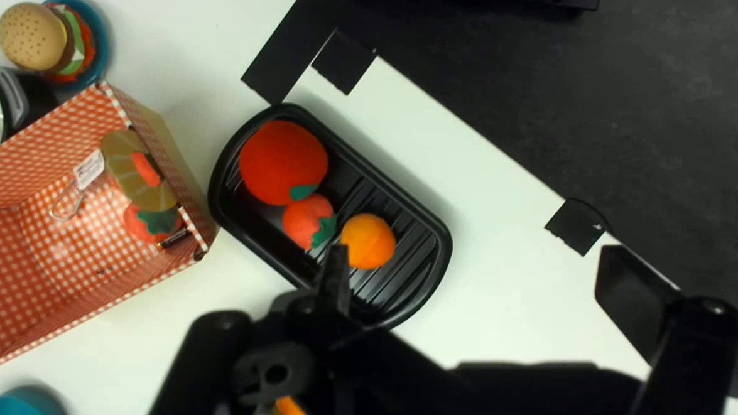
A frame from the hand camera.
Could you work out the distance between pixel x=668, y=50 and pixel x=382, y=397? [cm] Reply in plain English. -> My estimate is 133.8 centimeters.
From the camera's point of view, is pixel x=444, y=347 more than 100 centimeters away? True or false? -> False.
How far is pixel x=686, y=98 from me, looking through this camera? [cm] Reply in plain English. -> Its depth is about 112.2 centimeters.
In terms of distance to the camera, which is greater: pixel x=499, y=211 or pixel x=382, y=397? Reply in plain English. -> Pixel x=499, y=211, by depth.
Is pixel x=358, y=94 at less than 30 centimeters from the camera? True or false? -> False.
Which lies at a shorter distance from the camera: pixel x=668, y=50 or pixel x=483, y=378? Reply in plain English. -> Pixel x=483, y=378, by the look of it.
